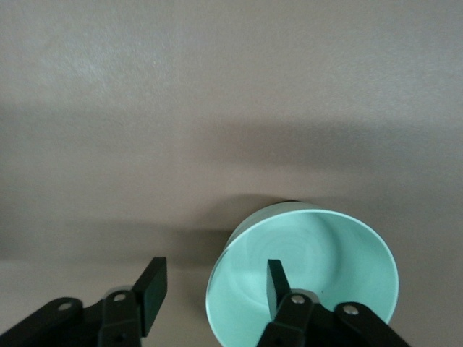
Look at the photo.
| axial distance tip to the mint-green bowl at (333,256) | 0.050 m. |
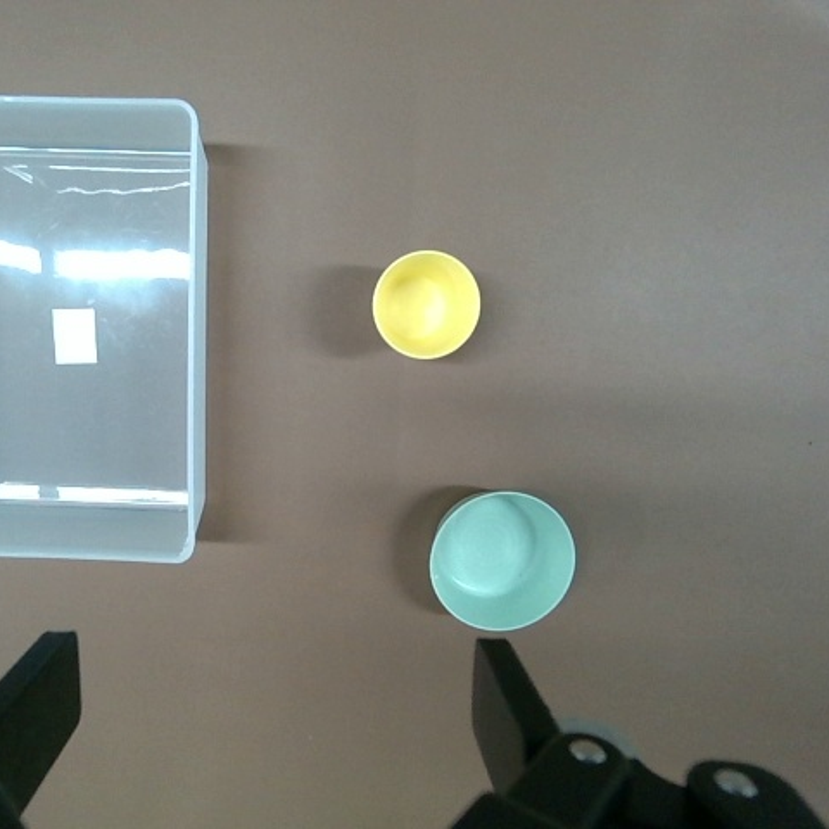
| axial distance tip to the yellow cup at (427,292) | 0.402 m. |
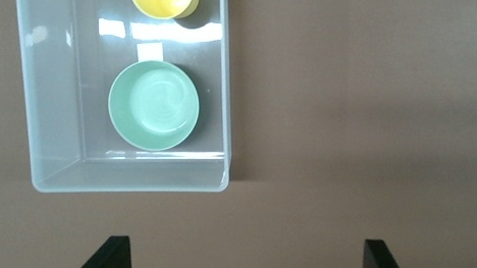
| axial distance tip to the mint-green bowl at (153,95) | 0.403 m. |
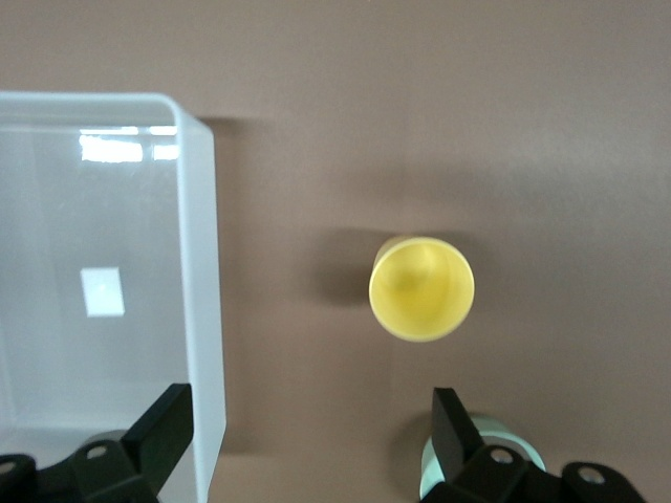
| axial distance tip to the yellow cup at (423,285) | 0.214 m. |
